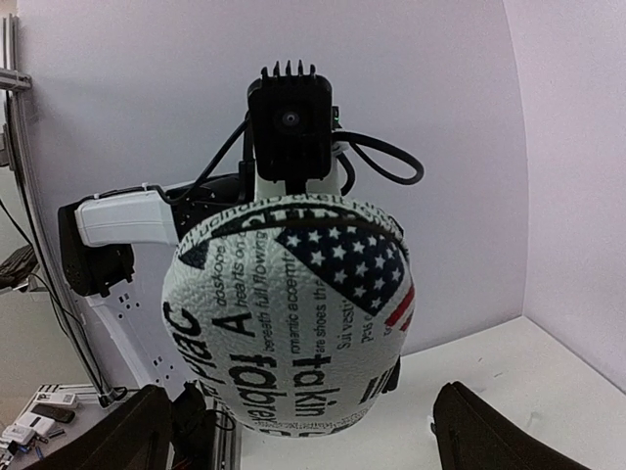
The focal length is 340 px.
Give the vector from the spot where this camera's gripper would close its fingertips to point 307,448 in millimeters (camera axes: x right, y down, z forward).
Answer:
(3, 314, 406)

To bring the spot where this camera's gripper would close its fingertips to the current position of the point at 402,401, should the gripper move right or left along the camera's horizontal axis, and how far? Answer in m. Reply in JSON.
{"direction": "right", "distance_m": 0.182}

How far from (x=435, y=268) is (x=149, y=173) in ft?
1.961

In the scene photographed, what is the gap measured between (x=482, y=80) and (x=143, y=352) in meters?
0.792

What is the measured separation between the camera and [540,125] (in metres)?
0.571

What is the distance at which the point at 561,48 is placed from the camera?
44.0cm

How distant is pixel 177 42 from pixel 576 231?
844 millimetres

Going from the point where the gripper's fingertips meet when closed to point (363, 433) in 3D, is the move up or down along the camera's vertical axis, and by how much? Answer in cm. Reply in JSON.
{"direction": "down", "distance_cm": 29.2}

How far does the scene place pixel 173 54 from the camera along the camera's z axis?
50.3 centimetres

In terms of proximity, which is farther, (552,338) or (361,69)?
(552,338)

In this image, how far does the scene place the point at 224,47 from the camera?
51.2 centimetres

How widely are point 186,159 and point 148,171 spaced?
7.6cm

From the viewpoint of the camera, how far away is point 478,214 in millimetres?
658

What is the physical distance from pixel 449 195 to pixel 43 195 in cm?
82.4

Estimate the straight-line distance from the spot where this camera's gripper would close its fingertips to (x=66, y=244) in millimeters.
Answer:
407

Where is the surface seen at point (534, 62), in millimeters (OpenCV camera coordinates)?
(477, -362, 526)

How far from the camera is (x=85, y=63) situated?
1.572ft

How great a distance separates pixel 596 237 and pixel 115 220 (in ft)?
2.548

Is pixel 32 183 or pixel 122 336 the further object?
pixel 32 183

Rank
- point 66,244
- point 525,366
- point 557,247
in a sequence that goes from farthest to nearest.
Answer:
point 557,247, point 525,366, point 66,244

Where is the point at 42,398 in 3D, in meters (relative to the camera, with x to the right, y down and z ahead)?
(-0.692, 0.425, 0.622)

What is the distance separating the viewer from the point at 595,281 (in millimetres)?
487

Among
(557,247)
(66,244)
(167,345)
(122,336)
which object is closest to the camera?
(66,244)

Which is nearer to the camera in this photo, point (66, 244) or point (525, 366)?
point (66, 244)

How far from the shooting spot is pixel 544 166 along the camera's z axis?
23.28 inches

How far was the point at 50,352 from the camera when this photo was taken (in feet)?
2.315

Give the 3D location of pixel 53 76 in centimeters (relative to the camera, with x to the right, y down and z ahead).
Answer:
(-49.0, -30.8, 47.3)
